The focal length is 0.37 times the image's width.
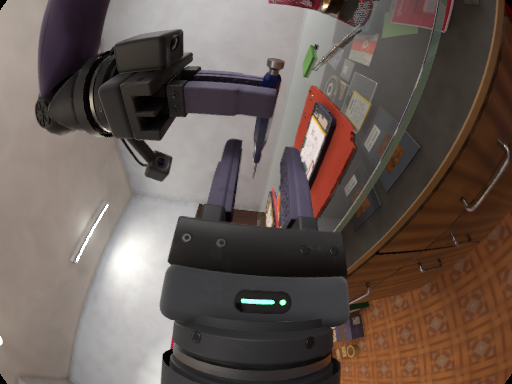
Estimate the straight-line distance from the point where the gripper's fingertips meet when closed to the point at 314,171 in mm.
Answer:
121

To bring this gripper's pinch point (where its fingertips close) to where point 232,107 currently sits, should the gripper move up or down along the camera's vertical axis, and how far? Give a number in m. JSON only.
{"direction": "up", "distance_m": 0.021}

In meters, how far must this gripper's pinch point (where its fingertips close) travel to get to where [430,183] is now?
0.185

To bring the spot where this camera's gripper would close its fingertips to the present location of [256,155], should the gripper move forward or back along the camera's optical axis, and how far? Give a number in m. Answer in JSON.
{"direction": "forward", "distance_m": 0.022}

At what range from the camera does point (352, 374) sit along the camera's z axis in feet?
2.844

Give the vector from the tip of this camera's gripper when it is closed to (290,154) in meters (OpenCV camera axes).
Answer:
(0.018, 0.004, -0.010)

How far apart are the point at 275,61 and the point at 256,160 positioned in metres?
0.082

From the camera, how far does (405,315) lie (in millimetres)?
696

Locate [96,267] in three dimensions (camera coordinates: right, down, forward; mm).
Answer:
(-1768, 837, 1453)

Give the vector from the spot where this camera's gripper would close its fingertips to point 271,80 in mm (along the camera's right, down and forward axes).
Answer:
(5, -38, -29)

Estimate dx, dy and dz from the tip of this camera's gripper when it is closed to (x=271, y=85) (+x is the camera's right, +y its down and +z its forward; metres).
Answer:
(0.005, -0.036, -0.027)

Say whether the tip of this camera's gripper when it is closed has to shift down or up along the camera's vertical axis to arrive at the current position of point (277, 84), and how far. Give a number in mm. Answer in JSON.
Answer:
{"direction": "up", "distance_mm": 37}

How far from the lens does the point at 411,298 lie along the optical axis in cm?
70.4

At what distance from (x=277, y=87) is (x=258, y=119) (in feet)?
0.090

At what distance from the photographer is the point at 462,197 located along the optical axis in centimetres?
17.8

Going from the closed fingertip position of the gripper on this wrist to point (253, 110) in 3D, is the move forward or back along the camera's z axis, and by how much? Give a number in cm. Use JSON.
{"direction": "back", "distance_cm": 2.4}

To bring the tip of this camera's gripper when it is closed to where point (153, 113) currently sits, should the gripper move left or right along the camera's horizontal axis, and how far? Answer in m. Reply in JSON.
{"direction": "left", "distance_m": 0.059}

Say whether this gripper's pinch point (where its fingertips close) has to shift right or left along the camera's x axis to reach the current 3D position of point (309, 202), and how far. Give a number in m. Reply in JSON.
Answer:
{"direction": "right", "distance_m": 0.023}

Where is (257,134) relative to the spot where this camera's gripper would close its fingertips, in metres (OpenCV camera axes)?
(-0.003, -0.014, 0.004)
